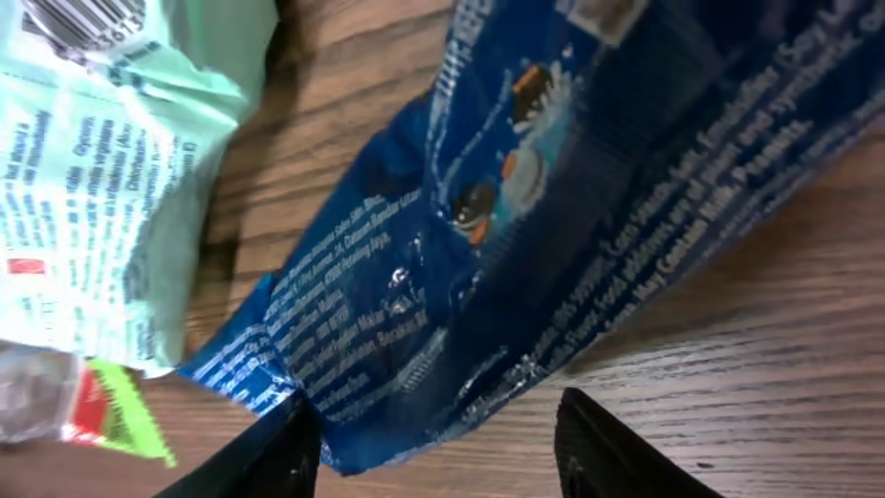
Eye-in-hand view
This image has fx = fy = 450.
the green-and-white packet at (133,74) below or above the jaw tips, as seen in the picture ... Above
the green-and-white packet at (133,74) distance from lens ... 7 cm
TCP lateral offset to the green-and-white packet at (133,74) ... Left by 5 cm
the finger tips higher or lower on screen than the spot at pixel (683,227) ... Lower
